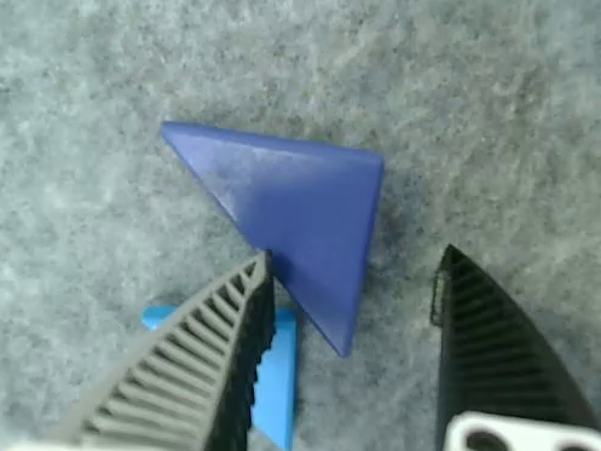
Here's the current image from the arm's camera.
How distant is the carpet near [489, 38] from the dark blue triangle near [295, 206]? Use inches. Answer in a sentence. -> The distance of the dark blue triangle near [295, 206] from the carpet near [489, 38] is about 2.0 inches.
Between the spot at [404, 188] and the spot at [510, 55], how far is it? Use inches. Answer in a sentence. -> Measured in 3D, the distance from the spot at [510, 55] to the spot at [404, 188] is 1.3 inches.
Straight-line distance, the spot at [48, 214] to the spot at [405, 131]? Use inches. Answer in a sentence. -> The estimated distance from the spot at [405, 131] to the spot at [48, 214] is 3.0 inches.
distance from camera to the dark blue triangle near [295, 206]? Use inches. Answer in a sentence. -> The estimated depth of the dark blue triangle near [295, 206] from the camera is 4.2 inches.
Estimate how far the spot at [316, 67] lies from the spot at [433, 140] in the physical scene. Use inches. Answer in a sentence. -> The spot at [433, 140] and the spot at [316, 67] are 1.1 inches apart.
Along the viewing direction, how far away is the carpet near [489, 38]? Use inches. Answer in a sentence. -> The z-distance from the camera to the carpet near [489, 38] is 4.2 inches.
Distance of the spot at [405, 131] from the lens? Use inches. Answer in a sentence. -> The spot at [405, 131] has a depth from the camera of 4.3 inches.
does the spot at [316, 67] exceed 2 inches in distance from the camera -> yes
